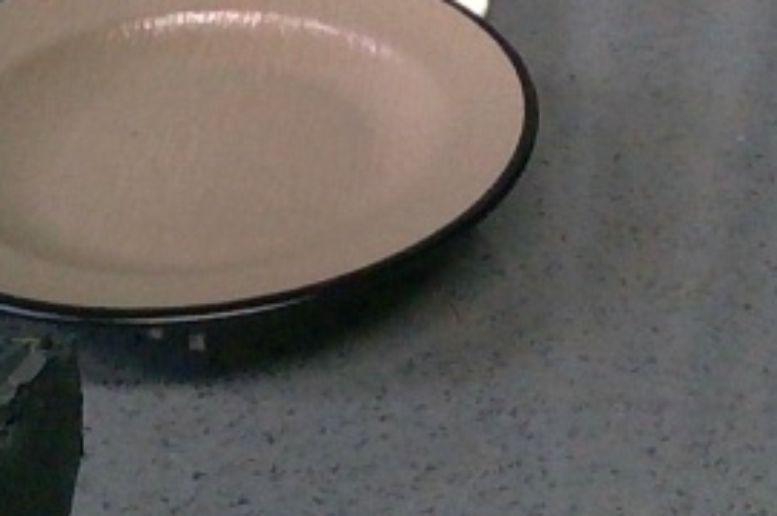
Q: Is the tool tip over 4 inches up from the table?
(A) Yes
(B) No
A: (A) Yes
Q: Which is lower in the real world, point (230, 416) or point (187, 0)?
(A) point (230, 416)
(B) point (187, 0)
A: (A) point (230, 416)
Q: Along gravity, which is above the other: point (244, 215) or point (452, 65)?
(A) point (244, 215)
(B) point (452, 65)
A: (B) point (452, 65)
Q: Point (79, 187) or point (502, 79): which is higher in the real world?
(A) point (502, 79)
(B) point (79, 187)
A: (A) point (502, 79)
